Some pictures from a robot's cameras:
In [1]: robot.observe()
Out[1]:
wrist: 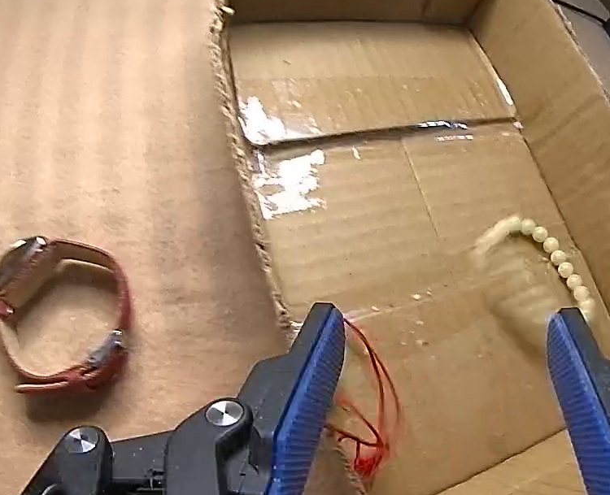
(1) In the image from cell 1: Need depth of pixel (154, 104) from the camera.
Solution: around 22.8 centimetres
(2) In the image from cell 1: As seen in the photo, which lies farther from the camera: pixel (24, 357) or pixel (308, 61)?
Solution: pixel (308, 61)
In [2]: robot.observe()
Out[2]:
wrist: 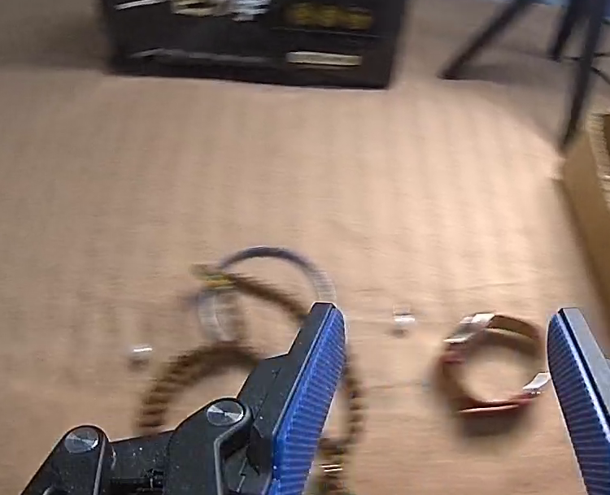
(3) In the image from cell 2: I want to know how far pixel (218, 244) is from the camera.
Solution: around 29.8 centimetres
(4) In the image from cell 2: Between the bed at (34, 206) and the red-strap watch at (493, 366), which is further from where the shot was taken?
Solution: the bed
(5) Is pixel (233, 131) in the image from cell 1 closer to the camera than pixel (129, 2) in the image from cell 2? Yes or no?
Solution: yes
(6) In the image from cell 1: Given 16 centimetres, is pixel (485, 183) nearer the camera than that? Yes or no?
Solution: no
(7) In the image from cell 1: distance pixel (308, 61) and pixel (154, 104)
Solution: around 8.1 centimetres
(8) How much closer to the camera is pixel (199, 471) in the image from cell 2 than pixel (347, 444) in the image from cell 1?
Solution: 10.7 centimetres
